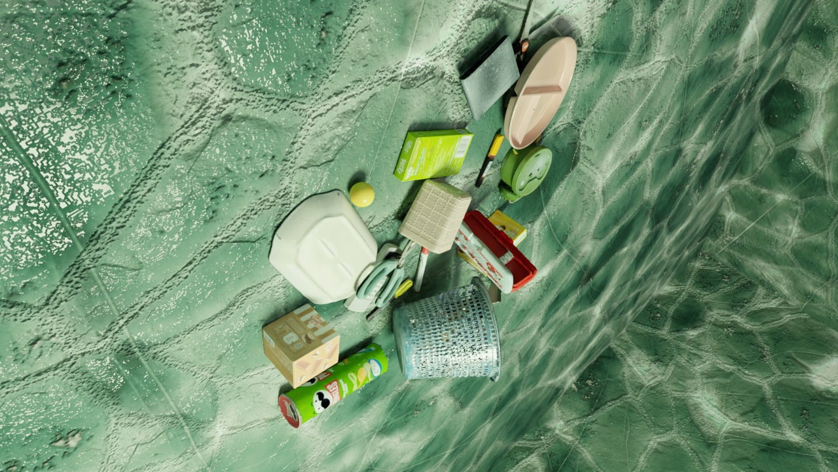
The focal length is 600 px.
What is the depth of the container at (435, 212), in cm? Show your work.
Opposite edges: (453, 185), (421, 246)
Real span parallel to the image plane ~ 12.6 cm
Span in pixels = sqrt((453 - 421)**2 + (246 - 185)**2) = 69 px
Distance = focal length * real span / span in pixels = 600 * 12.6 / 69 = 109.6 cm
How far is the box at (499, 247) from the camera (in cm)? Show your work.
Opposite edges: (463, 218), (527, 283)
Real span parallel to the image plane ~ 18.3 cm
Span in pixels = sqrt((527 - 463)**2 + (283 - 218)**2) = 91 px
Distance = focal length * real span / span in pixels = 600 * 18.3 / 91 = 120.7 cm
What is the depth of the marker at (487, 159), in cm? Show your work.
Opposite edges: (500, 133), (476, 187)
Real span parallel to the image plane ~ 12.1 cm
Span in pixels = sqrt((500 - 476)**2 + (187 - 133)**2) = 59 px
Distance = focal length * real span / span in pixels = 600 * 12.1 / 59 = 123.1 cm
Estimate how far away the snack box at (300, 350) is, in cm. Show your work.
Opposite edges: (272, 363), (332, 326)
Real span parallel to the image plane ~ 12.1 cm
Span in pixels = sqrt((332 - 272)**2 + (363 - 326)**2) = 70 px
Distance = focal length * real span / span in pixels = 600 * 12.1 / 70 = 103.7 cm
